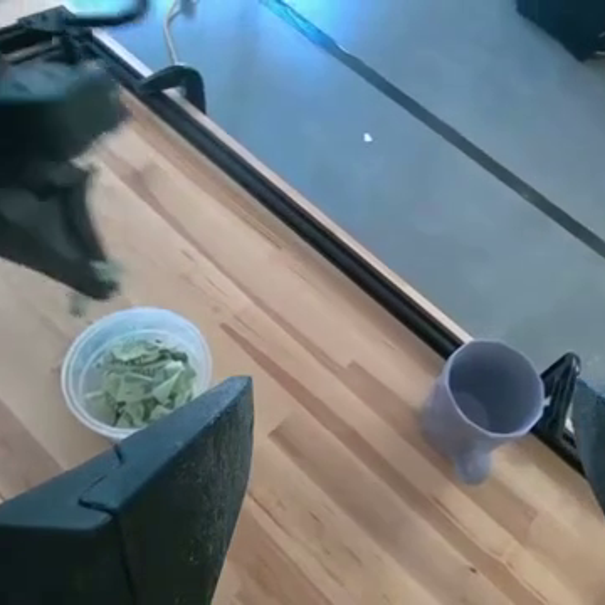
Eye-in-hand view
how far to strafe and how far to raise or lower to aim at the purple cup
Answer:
9.3 cm to the right, 21.7 cm down
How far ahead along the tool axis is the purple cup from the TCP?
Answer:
Approx. 34.8 cm
